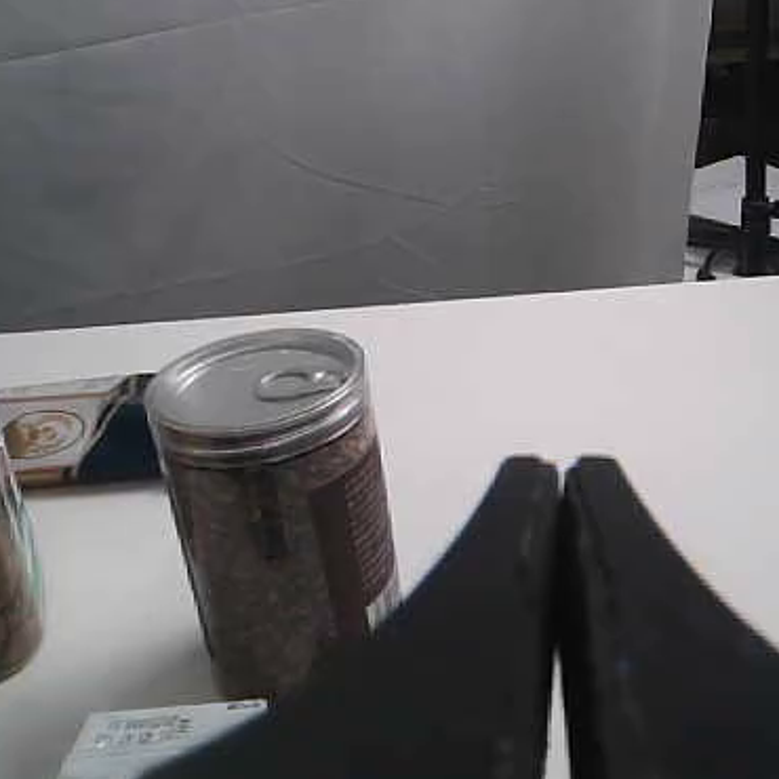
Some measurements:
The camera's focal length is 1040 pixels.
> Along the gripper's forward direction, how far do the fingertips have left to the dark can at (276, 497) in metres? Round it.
0.20 meters.
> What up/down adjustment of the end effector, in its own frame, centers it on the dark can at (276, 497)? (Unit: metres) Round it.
Down by 0.11 meters.
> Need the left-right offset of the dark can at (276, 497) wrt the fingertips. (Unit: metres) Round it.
Left by 0.09 meters.
